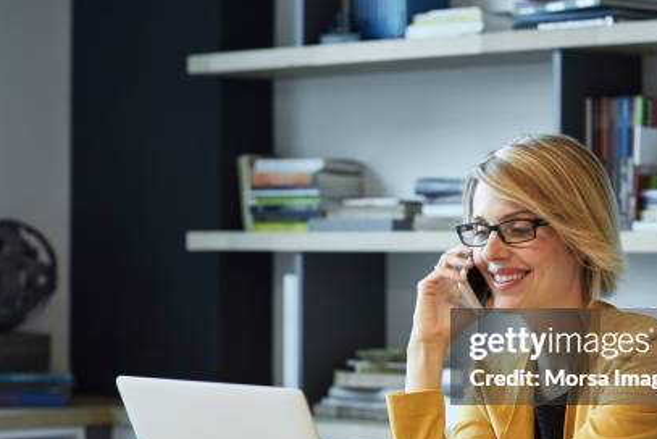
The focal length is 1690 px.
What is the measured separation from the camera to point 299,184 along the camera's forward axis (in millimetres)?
4383

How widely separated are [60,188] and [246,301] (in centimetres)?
72

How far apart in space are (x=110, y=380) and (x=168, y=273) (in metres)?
0.38

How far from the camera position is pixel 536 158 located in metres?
2.47

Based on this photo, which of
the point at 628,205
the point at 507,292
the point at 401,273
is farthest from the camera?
the point at 401,273

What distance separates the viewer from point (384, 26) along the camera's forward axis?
428 centimetres

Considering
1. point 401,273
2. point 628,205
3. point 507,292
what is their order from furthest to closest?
point 401,273 → point 628,205 → point 507,292

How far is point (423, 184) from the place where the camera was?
4.16 metres

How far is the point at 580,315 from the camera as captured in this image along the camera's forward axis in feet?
8.21

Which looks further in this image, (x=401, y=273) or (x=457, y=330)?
(x=401, y=273)

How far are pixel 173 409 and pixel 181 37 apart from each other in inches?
102

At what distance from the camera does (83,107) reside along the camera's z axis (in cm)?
488

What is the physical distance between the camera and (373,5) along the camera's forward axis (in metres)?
4.33

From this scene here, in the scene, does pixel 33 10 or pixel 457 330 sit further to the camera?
pixel 33 10

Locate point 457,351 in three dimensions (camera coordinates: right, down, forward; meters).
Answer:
(0.28, 0.28, 3.60)

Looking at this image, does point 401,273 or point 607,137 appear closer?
point 607,137

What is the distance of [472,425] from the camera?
2.51 meters

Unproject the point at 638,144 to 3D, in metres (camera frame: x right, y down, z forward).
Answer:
(0.69, -0.17, 3.75)

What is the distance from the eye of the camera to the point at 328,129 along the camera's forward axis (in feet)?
15.2

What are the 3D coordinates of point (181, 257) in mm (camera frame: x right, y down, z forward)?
(-400, 103, 4601)

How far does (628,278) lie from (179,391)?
2145 millimetres

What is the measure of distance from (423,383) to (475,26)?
169cm

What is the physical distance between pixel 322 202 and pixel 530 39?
0.78 m
